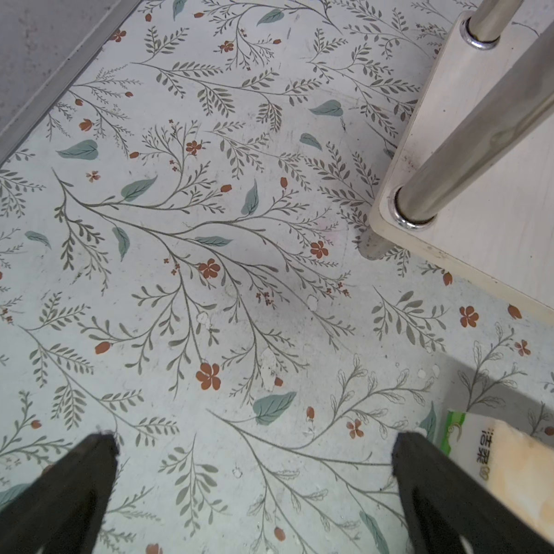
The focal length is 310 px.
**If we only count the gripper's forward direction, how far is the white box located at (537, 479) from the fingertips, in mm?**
about 37 mm

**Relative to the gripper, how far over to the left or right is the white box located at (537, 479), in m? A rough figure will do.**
right by 0.15 m

